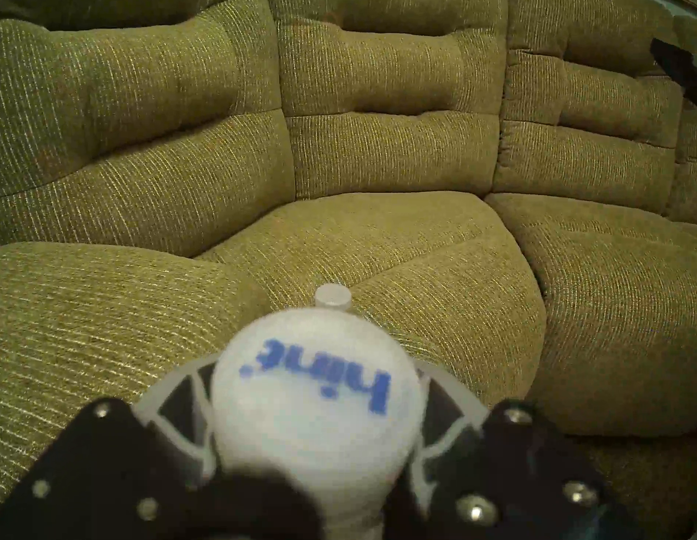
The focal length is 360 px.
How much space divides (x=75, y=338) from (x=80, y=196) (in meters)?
0.312

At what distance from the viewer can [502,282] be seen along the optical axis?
0.616 meters

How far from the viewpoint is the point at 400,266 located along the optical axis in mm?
601

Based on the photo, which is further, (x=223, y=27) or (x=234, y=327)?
(x=223, y=27)

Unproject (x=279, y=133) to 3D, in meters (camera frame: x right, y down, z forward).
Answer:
(-0.146, -0.298, 0.750)

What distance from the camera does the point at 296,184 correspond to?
859 mm

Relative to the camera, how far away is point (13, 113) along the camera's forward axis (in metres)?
0.336

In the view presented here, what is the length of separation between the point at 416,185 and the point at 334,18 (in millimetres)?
464

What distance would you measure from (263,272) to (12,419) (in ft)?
1.306

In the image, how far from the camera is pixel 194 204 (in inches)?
22.95

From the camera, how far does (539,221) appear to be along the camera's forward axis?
826 mm

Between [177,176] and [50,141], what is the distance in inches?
7.98

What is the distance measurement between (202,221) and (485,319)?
0.491 m

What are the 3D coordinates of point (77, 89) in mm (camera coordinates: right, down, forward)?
(-370, -247, 406)

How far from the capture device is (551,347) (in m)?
0.641

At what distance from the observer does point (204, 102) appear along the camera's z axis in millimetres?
599

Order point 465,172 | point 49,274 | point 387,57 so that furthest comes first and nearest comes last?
point 465,172 > point 387,57 > point 49,274

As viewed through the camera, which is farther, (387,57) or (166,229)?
(387,57)

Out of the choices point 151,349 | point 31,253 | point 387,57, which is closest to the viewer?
point 151,349

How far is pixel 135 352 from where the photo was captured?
0.755 feet

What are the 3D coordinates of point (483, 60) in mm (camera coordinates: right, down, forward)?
(376, -565, 921)

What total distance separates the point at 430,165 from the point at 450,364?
2.007 feet

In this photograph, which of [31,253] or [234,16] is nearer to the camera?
[31,253]
